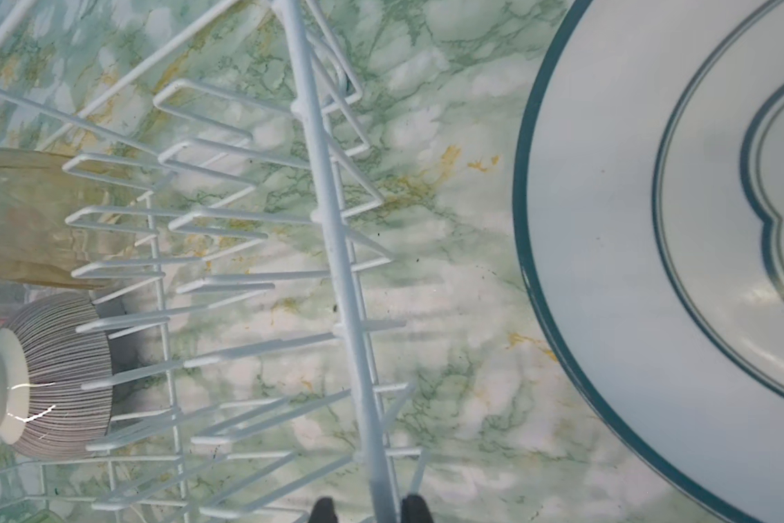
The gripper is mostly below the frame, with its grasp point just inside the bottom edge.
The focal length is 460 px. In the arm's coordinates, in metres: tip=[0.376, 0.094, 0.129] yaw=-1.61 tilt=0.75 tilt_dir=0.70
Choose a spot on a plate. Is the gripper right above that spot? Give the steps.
Plate: at (753, 206)
Going straight down, the gripper lands at: (511, 399)
Error right in the picture ≈ 0.077 m
Error up in the picture ≈ 0.065 m
Picture right, in the arm's axes = (cos(yaw), sin(yaw)) = (cos(-1.61), sin(-1.61)) = (-0.039, -0.999)
Picture up, in the arm's axes = (-sin(yaw), cos(yaw)) = (0.999, -0.039)
Move = error right × picture right + error up × picture up = 0.077 × (-0.039, -0.999) + 0.065 × (0.999, -0.039) = (0.062, -0.079) m
Target = tip + move = (0.376, 0.094) + (0.062, -0.079) = (0.438, 0.015) m
Distance to move = √(0.062² + (-0.079)²) = 0.100 m
Lined up (within 0.02 m)? 0.100 ≥ 0.02, so no
